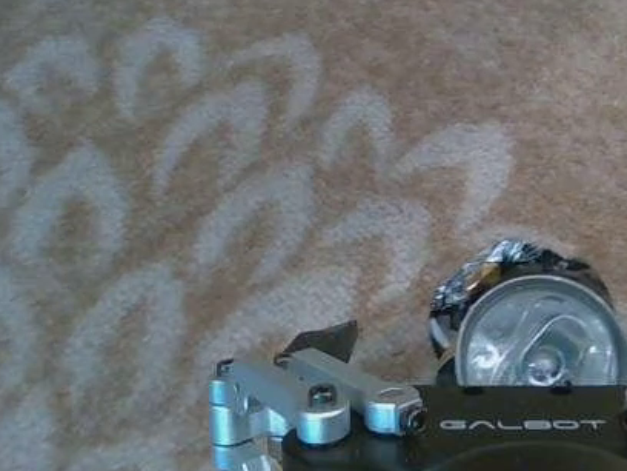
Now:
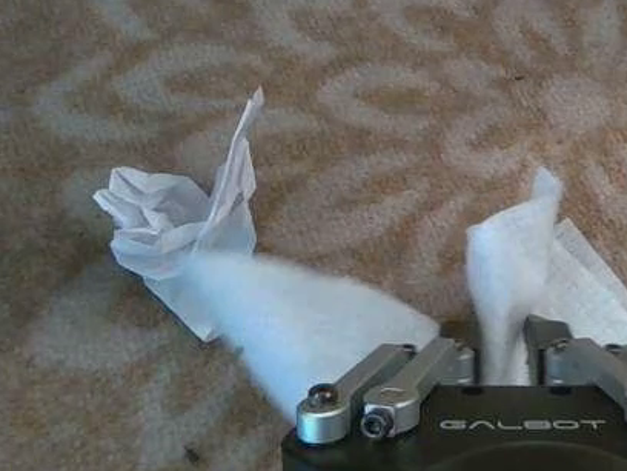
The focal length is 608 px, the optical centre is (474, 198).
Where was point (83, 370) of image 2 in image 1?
out of view
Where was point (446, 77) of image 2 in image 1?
out of view
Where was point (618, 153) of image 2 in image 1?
out of view
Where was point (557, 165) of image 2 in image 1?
out of view
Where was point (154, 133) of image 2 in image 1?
out of view
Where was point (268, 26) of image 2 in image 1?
out of view
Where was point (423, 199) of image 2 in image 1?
out of view
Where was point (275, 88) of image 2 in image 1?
out of view
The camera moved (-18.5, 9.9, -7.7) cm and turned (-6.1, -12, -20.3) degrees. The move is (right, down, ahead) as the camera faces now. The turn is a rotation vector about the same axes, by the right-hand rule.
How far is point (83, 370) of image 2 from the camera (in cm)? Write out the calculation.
Same point in image 1: out of view, so can't triangulate
Depth ≈ 22.4 cm
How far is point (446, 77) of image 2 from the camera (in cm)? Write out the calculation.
Same point in image 1: out of view, so can't triangulate
Depth ≈ 28.5 cm
